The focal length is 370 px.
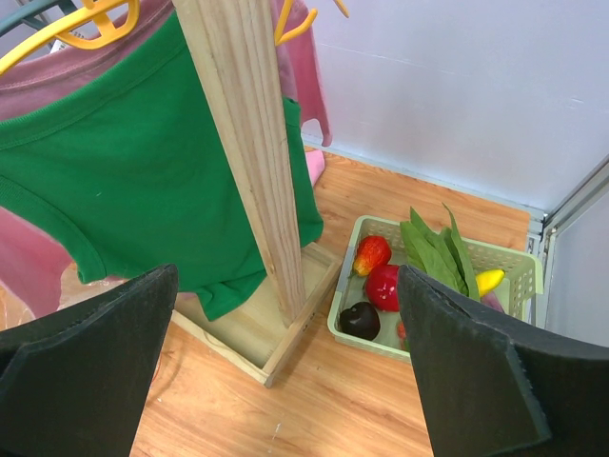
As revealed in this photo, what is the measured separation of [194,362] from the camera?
0.605 metres

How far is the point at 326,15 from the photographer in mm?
593

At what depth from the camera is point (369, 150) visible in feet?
2.615

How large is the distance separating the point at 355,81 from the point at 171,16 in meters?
0.467

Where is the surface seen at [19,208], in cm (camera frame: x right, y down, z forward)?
(-24.7, -1.5, 32.0)

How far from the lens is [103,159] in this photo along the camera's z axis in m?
0.321

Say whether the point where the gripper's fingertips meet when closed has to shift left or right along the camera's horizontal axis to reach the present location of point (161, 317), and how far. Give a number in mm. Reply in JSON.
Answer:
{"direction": "left", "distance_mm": 45}

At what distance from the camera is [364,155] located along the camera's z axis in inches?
31.78

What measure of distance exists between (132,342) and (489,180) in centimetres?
75.9

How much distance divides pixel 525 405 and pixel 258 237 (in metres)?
0.285

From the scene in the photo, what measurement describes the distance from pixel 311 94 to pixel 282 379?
42.7cm

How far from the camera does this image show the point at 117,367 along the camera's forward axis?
0.102 m

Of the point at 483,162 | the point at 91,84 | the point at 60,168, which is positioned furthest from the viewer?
the point at 483,162

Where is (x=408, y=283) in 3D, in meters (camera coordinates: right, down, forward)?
(0.039, 0.021, 0.136)

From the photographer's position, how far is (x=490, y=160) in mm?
690

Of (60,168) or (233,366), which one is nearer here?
(60,168)

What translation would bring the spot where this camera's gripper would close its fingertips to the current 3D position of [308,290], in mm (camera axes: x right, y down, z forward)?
(19, 95, 504)

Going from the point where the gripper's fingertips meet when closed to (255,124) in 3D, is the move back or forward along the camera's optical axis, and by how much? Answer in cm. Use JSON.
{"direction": "forward", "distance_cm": 7.7}

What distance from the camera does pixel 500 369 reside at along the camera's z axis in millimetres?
74

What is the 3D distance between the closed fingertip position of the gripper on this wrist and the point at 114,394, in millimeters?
71

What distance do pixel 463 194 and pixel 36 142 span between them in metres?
0.706

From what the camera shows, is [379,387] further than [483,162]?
No

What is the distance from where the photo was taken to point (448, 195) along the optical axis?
2.451ft

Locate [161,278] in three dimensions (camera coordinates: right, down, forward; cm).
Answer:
(-5.1, 1.9, 13.4)

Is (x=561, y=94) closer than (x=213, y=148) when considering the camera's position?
No

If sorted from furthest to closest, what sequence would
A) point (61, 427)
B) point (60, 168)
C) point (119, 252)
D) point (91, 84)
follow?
point (119, 252), point (60, 168), point (91, 84), point (61, 427)

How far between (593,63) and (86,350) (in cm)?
65.3
